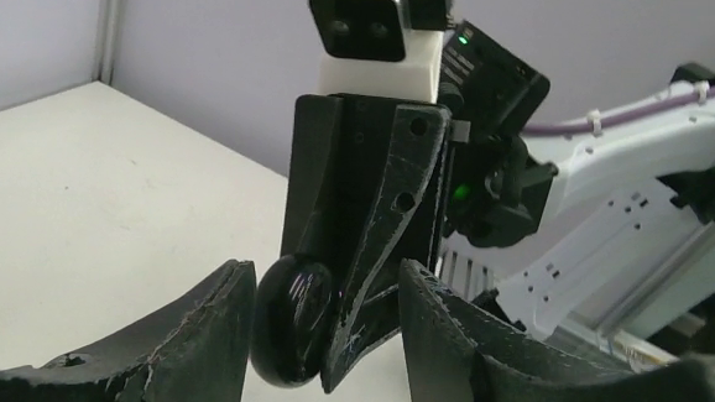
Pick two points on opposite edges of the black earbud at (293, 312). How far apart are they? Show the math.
Physical span ≈ 4.4 cm
Endpoints: (281, 385), (303, 257)
Span in pixels = √((303 - 281)² + (385 - 257)²) = 130 px
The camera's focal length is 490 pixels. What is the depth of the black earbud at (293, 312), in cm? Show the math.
Distance = focal length · physical span / span in pixels = 490 · 4.4 / 130 = 16.6 cm
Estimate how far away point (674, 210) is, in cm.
43.3
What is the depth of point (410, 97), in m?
0.23
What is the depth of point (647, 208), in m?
0.45
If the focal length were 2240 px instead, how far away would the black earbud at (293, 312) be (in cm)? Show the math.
Distance = focal length · physical span / span in pixels = 2240 · 4.4 / 130 = 75.8 cm
